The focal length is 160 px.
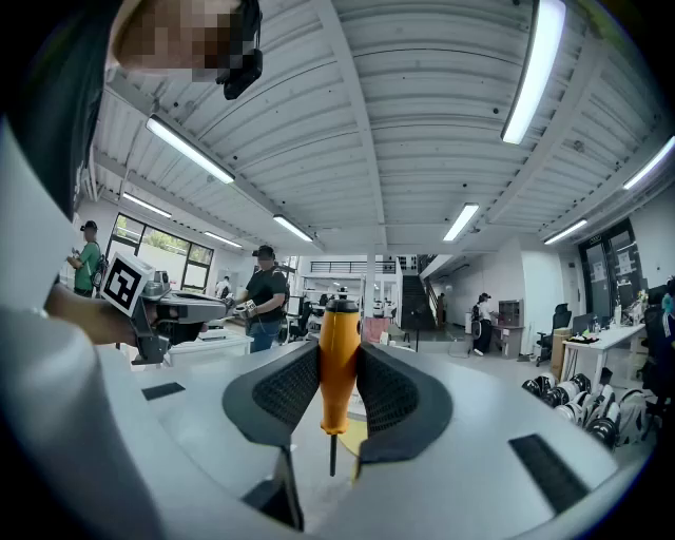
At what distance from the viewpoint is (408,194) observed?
7.443 ft

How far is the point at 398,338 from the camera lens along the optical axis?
313.9 cm

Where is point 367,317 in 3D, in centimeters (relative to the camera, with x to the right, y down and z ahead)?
(74.8, 131.7, 395.3)

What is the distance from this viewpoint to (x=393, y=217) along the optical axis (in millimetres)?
3001

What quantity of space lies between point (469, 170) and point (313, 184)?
2195 mm

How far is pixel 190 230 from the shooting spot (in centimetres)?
438.1

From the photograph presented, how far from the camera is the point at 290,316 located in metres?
3.52

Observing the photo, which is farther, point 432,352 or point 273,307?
point 432,352

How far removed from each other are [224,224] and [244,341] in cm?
381.3

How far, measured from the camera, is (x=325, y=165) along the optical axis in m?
1.89

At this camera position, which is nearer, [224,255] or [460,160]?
[460,160]

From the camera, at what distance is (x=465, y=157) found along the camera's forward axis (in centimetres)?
137.8

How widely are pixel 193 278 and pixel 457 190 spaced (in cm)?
796.1

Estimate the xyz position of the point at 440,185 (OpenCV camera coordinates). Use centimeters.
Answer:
(146.2, -116.9, 192.7)

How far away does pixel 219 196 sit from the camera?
2600 millimetres

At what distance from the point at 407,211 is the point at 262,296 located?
8.951ft

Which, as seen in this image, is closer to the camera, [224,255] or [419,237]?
[419,237]

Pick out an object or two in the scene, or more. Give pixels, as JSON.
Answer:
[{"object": "orange handle", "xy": [338, 361]}]
